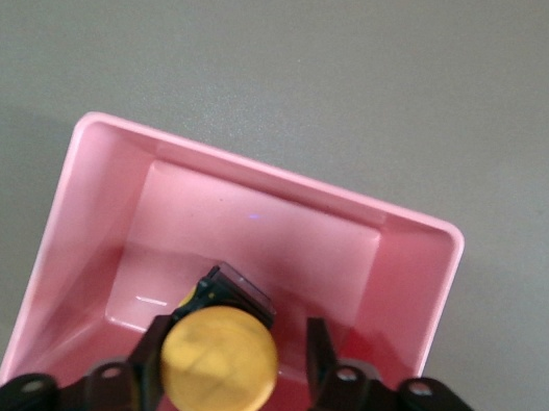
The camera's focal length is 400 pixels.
From the yellow button at (x=220, y=360) to the point at (x=383, y=160) it is 13 centimeters.
From the lens, the yellow button at (x=220, y=360) is about 14 centimeters away.
The camera is separated from the point at (x=383, y=160) by 21 centimeters.
From the viewpoint of this photo, the point at (x=344, y=241) is 21 centimeters away.
Compared with the point at (x=161, y=378), the point at (x=452, y=21) is farther from the lens by 7 centimeters.
